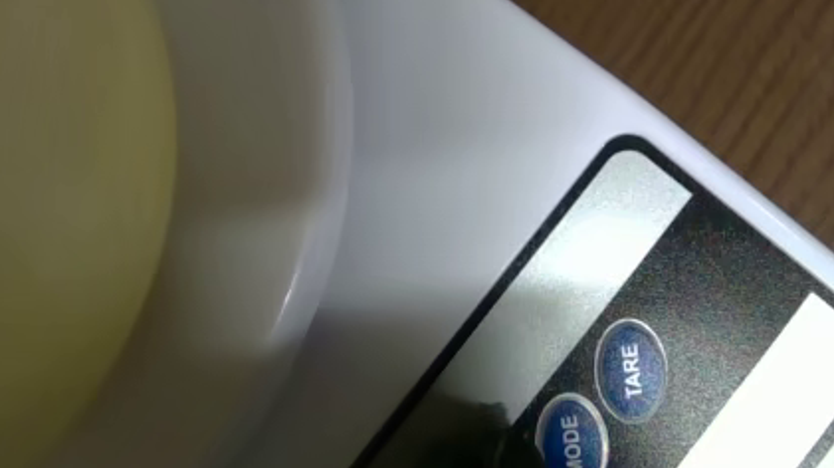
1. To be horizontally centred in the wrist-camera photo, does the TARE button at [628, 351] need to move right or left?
Left
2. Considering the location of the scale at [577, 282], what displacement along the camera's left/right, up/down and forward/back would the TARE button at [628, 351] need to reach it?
Left 0.3 inches, up 0.4 inches and forward 0.0 inches
